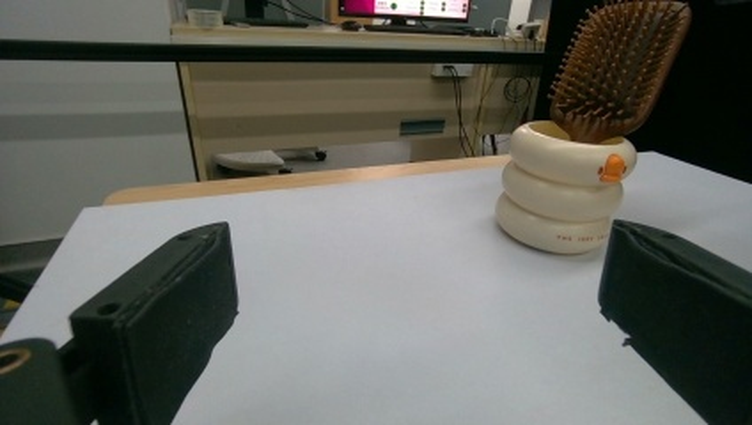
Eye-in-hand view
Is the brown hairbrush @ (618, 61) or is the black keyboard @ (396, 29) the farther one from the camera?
Depth comparison of the brown hairbrush @ (618, 61) and the black keyboard @ (396, 29): the farther is the black keyboard.

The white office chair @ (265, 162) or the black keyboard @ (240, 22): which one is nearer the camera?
Between the black keyboard @ (240, 22) and the white office chair @ (265, 162), the nearer to the camera turns out to be the black keyboard.

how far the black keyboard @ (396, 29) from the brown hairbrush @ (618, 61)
The distance separating the black keyboard @ (396, 29) and the brown hairbrush @ (618, 61) is roughly 1.472 metres.

